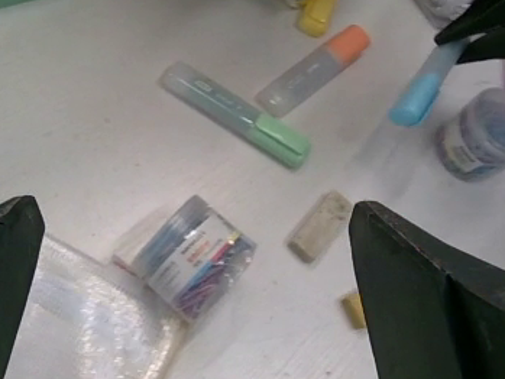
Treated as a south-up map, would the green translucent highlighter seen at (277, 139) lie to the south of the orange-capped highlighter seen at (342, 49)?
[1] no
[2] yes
[1]
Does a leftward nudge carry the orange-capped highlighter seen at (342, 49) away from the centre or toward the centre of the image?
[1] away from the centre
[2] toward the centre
[2]
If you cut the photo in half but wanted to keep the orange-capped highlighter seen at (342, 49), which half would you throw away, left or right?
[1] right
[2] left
[2]
